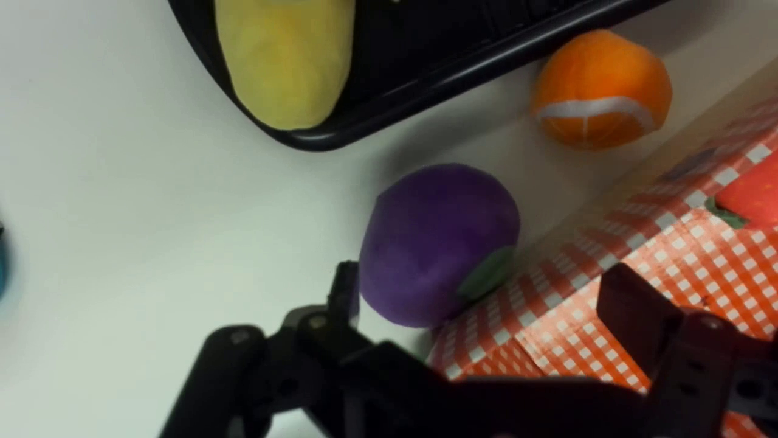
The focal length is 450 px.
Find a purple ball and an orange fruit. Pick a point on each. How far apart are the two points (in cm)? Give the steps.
Purple ball: at (434, 244), depth: about 18.5 cm
Orange fruit: at (602, 90), depth: about 17.5 cm
Offset in the image plane: about 8.9 cm
Depth offset = 18.5 - 17.5 = 1.0 cm
Total distance = sqrt(offset in the image plane^2 + depth offset^2) = sqrt(8.9^2 + 1.0^2) = 9.0 cm
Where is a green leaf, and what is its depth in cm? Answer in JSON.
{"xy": [730, 215], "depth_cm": 20.2}
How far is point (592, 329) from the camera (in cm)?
24.7
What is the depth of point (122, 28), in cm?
22.6
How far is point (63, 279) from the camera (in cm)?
26.7
